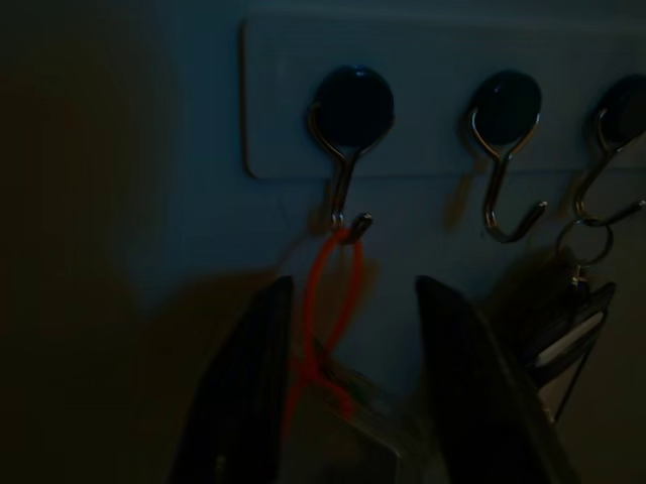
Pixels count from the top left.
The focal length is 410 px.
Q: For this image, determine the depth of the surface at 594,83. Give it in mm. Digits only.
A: 122
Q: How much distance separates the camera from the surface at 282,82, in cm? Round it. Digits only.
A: 10
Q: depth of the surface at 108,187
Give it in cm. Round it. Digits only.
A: 10
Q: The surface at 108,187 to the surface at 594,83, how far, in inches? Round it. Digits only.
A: 5
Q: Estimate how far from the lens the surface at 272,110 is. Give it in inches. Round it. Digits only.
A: 4
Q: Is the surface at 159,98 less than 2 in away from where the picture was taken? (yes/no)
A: no
